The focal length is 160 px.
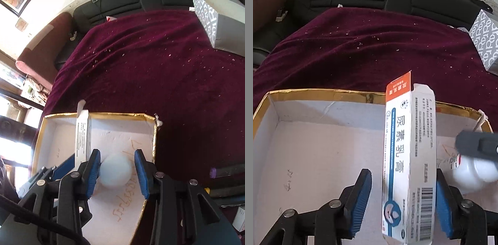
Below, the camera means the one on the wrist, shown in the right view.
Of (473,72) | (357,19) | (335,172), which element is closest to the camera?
(335,172)

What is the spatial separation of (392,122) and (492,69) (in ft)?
1.019

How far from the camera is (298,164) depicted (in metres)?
0.127

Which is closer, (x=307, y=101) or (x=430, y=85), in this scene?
(x=307, y=101)

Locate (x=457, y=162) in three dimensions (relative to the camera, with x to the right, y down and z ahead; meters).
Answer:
(0.052, 0.025, 0.090)

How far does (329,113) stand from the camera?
5.71 inches

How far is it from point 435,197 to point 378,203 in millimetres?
50

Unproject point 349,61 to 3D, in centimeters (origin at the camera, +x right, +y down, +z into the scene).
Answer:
(-3.8, -8.6, 21.5)

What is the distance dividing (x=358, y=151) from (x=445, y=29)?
1.432 ft

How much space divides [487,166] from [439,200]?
0.114ft

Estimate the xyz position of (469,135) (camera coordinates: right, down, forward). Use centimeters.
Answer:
(5.3, 0.7, 7.9)

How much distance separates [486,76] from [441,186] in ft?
0.970

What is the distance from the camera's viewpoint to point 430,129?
9.8cm

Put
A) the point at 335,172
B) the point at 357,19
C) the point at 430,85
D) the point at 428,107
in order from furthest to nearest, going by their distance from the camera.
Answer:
the point at 357,19, the point at 430,85, the point at 335,172, the point at 428,107

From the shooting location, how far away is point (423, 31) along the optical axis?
0.337m

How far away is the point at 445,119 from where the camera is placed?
14.3cm

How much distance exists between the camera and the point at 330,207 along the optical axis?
7.2 cm

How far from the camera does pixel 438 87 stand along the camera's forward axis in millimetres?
212

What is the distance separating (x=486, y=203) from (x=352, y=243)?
0.128m

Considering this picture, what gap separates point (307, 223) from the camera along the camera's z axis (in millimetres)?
65

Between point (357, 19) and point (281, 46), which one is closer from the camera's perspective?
point (281, 46)

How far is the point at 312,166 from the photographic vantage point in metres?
0.127
